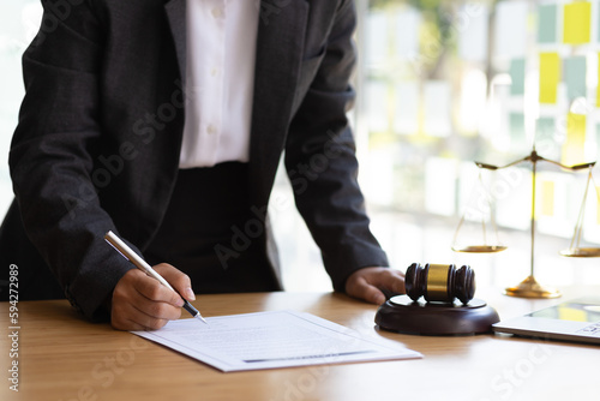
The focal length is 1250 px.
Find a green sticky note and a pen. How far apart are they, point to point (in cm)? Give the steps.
Green sticky note: pixel (575, 77), depth ≈ 252.3 cm
Pen: pixel (147, 269), depth ≈ 130.8 cm
Offset in the image plane ≈ 78.3 cm
Depth offset = 252.3 − 130.8 = 121.5 cm
Total distance = √(offset in the image plane² + depth offset²) = √(78.3² + 121.5²) = 144.5 cm
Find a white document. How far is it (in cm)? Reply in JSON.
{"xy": [271, 342], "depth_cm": 125.4}
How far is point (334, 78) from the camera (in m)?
1.726
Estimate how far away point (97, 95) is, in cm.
152.2
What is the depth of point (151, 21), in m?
1.537
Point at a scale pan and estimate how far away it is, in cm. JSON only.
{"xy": [480, 249], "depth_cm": 153.9}
